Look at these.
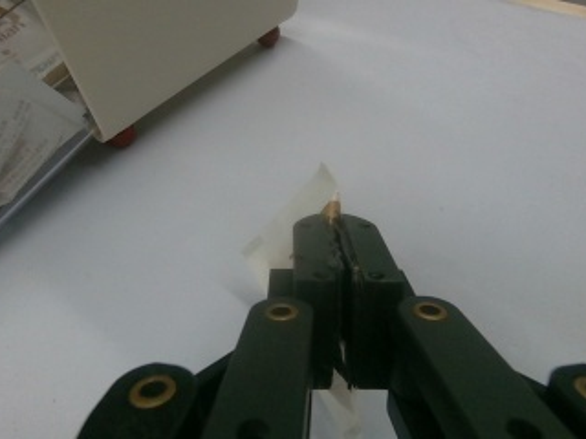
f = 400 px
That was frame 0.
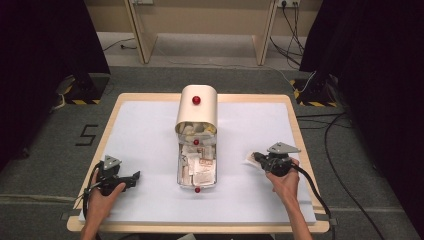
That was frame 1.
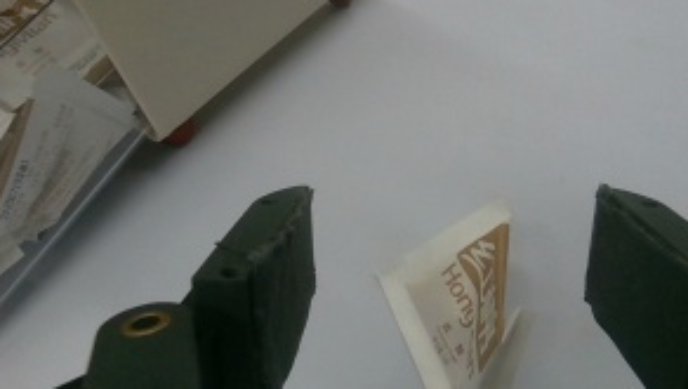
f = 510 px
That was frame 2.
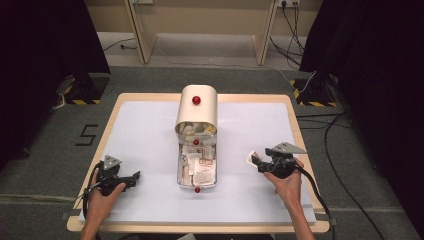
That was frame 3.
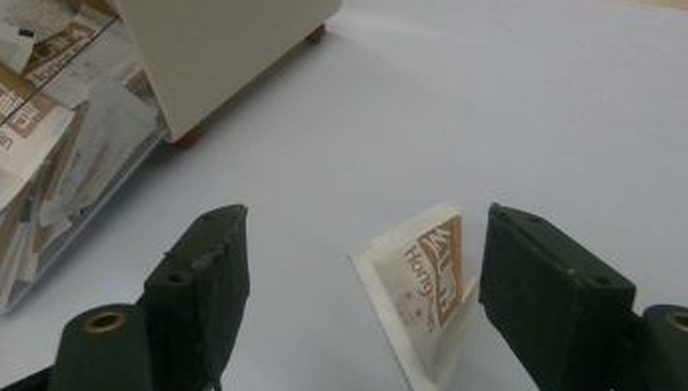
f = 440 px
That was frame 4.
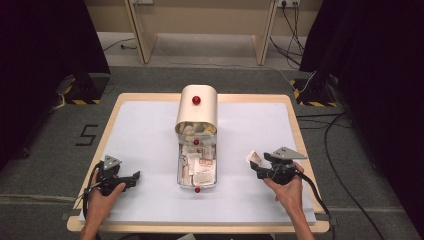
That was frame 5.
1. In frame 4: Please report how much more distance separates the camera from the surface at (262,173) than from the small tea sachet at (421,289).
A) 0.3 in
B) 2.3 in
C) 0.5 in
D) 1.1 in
B)
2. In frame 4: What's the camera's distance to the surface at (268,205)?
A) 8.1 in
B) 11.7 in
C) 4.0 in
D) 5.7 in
A)
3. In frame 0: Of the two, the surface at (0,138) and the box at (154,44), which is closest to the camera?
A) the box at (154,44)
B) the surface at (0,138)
B)
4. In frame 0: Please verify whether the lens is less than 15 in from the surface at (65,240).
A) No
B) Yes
B)
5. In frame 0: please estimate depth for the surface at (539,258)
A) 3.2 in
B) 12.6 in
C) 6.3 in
C)
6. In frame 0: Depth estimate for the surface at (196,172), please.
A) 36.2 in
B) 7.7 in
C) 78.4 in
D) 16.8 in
B)
